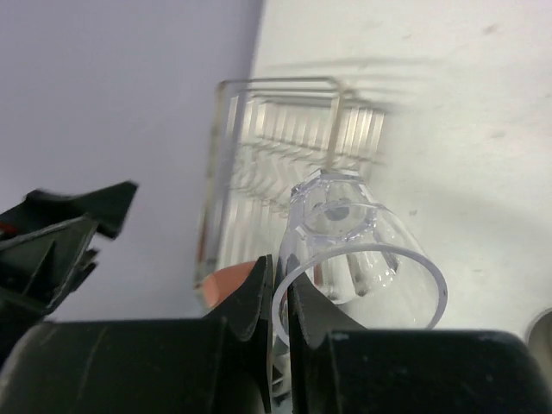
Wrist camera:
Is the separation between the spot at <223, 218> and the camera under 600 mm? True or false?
False.
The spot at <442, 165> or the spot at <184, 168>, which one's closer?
The spot at <442, 165>.
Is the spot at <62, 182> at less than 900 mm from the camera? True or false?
True.
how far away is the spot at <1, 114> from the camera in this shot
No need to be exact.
537 mm.
